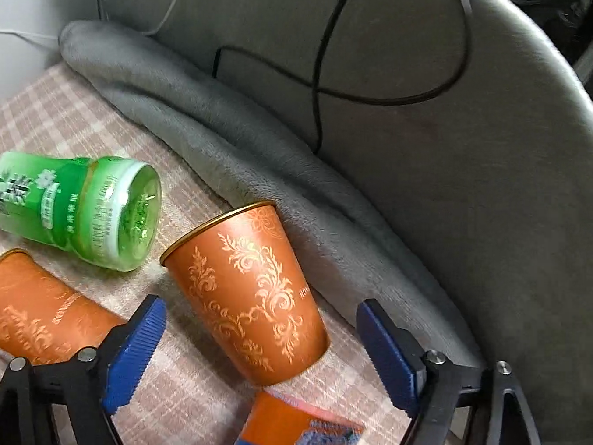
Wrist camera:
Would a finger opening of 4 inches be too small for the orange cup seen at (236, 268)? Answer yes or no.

No

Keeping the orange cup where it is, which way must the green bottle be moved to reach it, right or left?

Right

